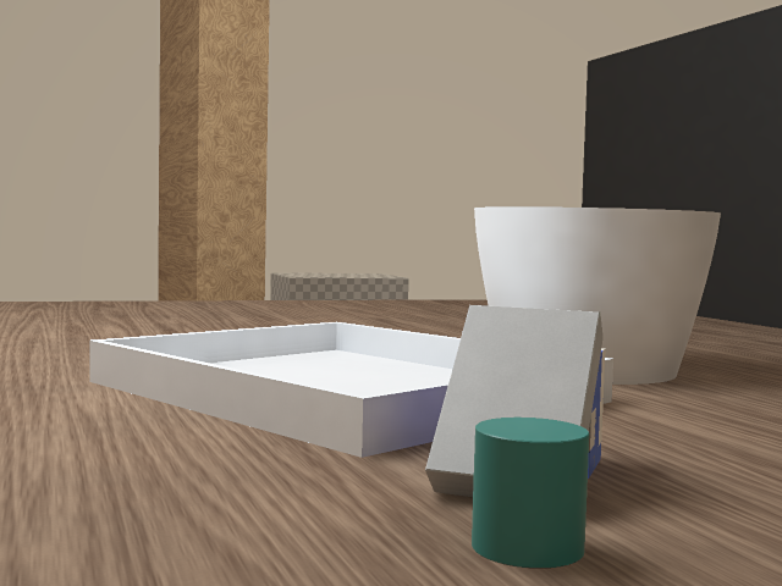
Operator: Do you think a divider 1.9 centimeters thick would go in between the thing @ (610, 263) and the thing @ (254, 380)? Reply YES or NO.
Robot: YES.
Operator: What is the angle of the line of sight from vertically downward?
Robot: About 86°.
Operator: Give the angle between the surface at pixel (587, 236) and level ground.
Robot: About 82°.
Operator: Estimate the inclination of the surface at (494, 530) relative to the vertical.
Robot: About 0°.
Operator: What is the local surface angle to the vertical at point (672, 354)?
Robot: About 15°.
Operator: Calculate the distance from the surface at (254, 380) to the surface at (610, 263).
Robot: About 24.5 centimeters.
